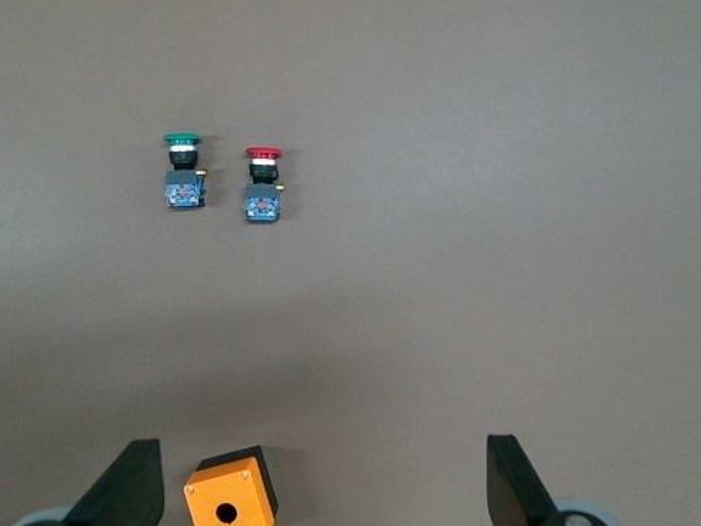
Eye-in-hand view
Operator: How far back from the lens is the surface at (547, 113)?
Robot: 59.3 centimetres
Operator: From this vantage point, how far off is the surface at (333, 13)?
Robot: 59.0 centimetres
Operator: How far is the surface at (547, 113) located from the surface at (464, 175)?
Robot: 11.2 centimetres
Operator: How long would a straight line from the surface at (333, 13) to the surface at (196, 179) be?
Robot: 23.3 centimetres
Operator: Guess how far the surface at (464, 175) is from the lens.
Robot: 60.2 centimetres
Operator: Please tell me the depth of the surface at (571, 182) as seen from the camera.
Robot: 59.9 centimetres
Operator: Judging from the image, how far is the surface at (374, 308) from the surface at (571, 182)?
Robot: 25.8 centimetres
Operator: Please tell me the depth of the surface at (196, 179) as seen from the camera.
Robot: 58.6 centimetres
